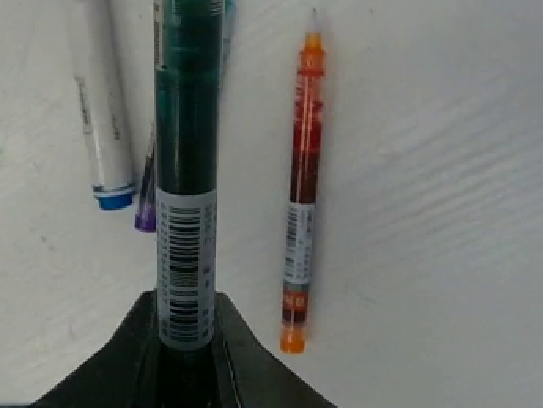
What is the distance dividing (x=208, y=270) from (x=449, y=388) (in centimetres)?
17.0

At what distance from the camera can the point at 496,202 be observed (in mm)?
221

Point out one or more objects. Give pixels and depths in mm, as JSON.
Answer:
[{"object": "white-and-blue pen", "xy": [81, 18], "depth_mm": 205}, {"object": "green pen", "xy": [188, 95], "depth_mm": 84}, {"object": "orange pen", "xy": [304, 191], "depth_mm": 218}]

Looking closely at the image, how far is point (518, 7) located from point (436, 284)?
3.79 inches

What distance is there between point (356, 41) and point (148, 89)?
7.4cm

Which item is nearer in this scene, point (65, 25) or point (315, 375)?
point (65, 25)

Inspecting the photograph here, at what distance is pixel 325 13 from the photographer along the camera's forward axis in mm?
210

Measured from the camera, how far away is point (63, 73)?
0.730 ft

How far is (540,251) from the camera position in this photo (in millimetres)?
224

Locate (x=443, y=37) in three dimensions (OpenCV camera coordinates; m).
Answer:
(0.055, -0.054, 0.209)

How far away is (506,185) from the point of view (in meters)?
0.22

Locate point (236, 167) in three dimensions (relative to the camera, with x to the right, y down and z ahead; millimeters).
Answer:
(-13, -13, 226)

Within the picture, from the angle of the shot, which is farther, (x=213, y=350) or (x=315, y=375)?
(x=315, y=375)

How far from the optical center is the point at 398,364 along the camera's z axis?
0.24 meters

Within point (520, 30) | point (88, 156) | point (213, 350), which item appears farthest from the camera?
point (88, 156)

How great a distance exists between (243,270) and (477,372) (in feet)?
0.31

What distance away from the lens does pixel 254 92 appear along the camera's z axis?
0.22 m

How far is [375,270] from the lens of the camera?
9.10 inches
